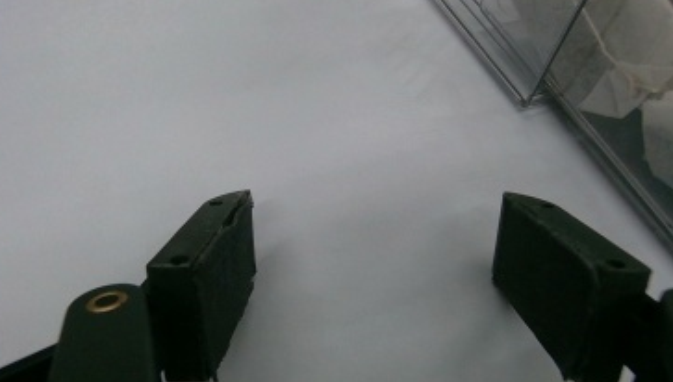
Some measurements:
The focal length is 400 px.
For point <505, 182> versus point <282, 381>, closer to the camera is point <282, 381>.
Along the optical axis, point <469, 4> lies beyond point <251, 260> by 5.9 cm.
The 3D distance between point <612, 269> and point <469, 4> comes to 12.9 cm.
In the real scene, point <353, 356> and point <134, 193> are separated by 8.0 cm, point to point.
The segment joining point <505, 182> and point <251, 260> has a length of 7.8 cm.
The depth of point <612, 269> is 6.3 cm.
